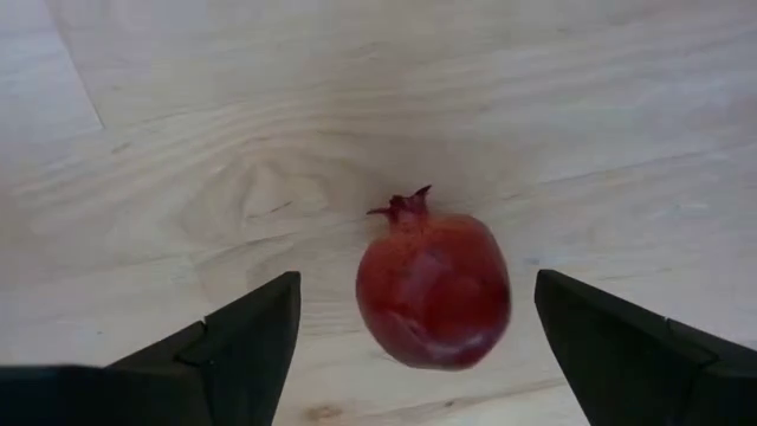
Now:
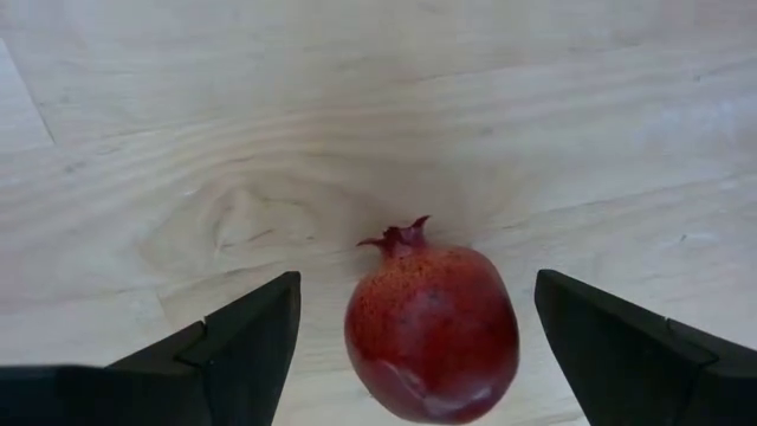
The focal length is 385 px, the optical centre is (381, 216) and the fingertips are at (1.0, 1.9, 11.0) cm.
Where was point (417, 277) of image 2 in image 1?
[420, 243]
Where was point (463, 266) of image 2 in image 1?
[463, 233]
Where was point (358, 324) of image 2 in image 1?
[367, 279]
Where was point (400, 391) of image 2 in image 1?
[404, 336]
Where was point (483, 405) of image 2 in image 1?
[477, 350]
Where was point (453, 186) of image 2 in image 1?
[455, 159]
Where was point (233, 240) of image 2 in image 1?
[257, 212]
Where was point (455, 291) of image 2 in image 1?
[455, 256]
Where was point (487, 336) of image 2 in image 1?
[482, 293]
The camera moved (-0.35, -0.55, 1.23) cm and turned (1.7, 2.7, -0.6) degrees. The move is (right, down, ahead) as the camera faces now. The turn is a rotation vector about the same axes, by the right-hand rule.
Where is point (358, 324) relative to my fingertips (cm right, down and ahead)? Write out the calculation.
In image 1: (367, 279)
Lens distortion: small
Corrected for the turn = (367, 279) rotated by (-1.7, -2.7, 0.6) degrees = (348, 291)
Parallax in y = 291 - 324 = -33 px
Pixels from centre = 291 - 216 = 75 px
Depth = (focal length × move down - pixels from centre × move ahead) / parallax = (385 × (-0.55) - 75 × 1.23) / (-33) = (-211.75 - 92.25) / (-33) = -304 / (-33) = 9.2 cm
Right of the camera = (x - centre x) × depth / focal length = (358 - 381) × 9.2 / 385 = -0.5 cm
Down from the camera = (y - centre y) × depth / focal length = (324 - 216) × 9.2 / 385 = 2.6 cm
Offset = (right, down, depth) - fingertips = (-0.5, 2.6, 9.2) - (1.0, 1.9, 11.0) = (-1.5, 0.7, -1.8) cm
Is that point where the fingertips would close? yes
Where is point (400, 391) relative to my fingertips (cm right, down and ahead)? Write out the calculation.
In image 1: (404, 336)
Lens distortion: small
Corrected for the turn = (404, 336) rotated by (-1.7, -2.7, 0.6) degrees = (385, 349)
Parallax in y = 349 - 391 = -42 px
Pixels from centre = 349 - 216 = 133 px
Depth = (focal length × move down - pixels from centre × move ahead) / parallax = (385 × (-0.55) - 133 × 1.23) / (-42) = (-211.75 - 163.59) / (-42) = -375.34 / (-42) = 8.9 cm
Right of the camera = (x - centre x) × depth / focal length = (400 - 381) × 8.9 / 385 = 0.4 cm
Down from the camera = (y - centre y) × depth / focal length = (391 - 216) × 8.9 / 385 = 4.0 cm
Offset = (right, down, depth) - fingertips = (0.4, 4.0, 8.9) - (1.0, 1.9, 11.0) = (-0.6, 2.1, -2.1) cm
Is that point where the fingertips would close? maybe
